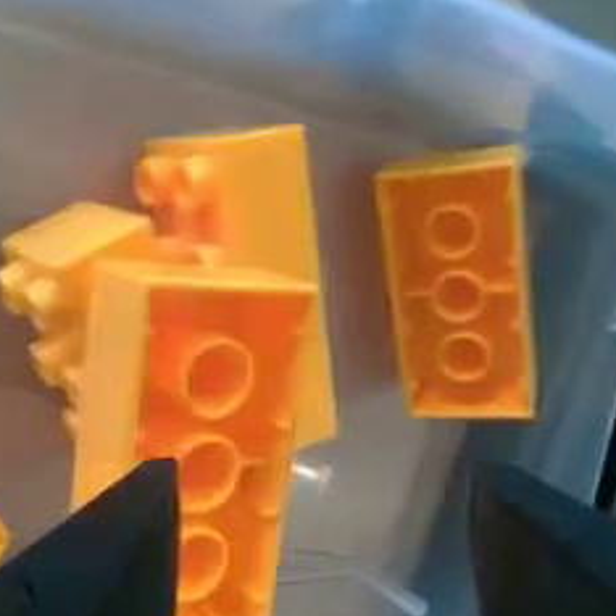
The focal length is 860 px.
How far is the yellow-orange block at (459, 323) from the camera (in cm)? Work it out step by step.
Physical size ~ 6.4 cm
Endpoints: (448, 154), (465, 416)
Apparent size = sqrt((465 - 448)**2 + (416 - 154)**2) = 263 px
Depth = focal length * physical size / apparent size = 860 * 6.4 / 263 = 20.9 cm
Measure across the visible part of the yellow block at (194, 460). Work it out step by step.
Physical size ~ 3.5 cm
Endpoints: (77, 444), (288, 473)
Apparent size = sqrt((288 - 77)**2 + (473 - 444)**2) = 213 px
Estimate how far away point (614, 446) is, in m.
0.218
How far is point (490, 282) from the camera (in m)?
0.203
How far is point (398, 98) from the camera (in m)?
0.208
